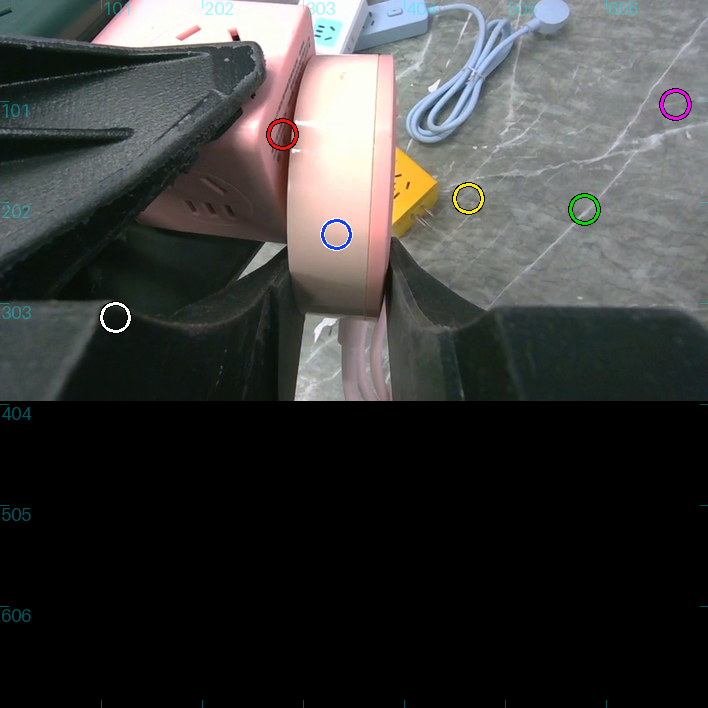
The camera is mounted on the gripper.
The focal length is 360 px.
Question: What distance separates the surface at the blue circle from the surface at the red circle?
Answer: 1.2 in.

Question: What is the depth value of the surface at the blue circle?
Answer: 3.9 in.

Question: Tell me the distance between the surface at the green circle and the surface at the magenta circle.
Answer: 6.0 in.

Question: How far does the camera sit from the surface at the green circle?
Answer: 14.1 in.

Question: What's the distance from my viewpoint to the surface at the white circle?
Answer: 1.5 in.

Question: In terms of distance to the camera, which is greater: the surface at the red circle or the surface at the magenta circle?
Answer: The surface at the magenta circle.

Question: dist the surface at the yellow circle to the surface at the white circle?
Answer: 14.7 in.

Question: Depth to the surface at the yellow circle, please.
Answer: 15.1 in.

